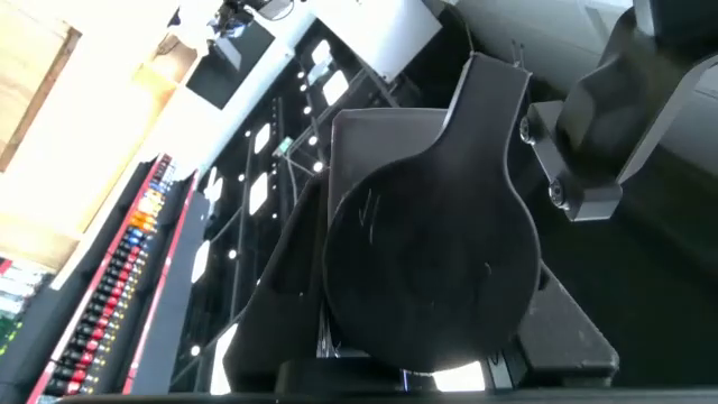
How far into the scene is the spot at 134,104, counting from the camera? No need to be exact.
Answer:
115 cm
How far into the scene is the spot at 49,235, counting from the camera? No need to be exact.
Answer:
72 cm
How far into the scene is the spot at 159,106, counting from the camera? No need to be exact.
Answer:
116 cm
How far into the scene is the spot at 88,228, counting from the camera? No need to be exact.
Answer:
74 cm
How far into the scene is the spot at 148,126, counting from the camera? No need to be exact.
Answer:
104 cm
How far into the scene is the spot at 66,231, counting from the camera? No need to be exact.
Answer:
71 cm
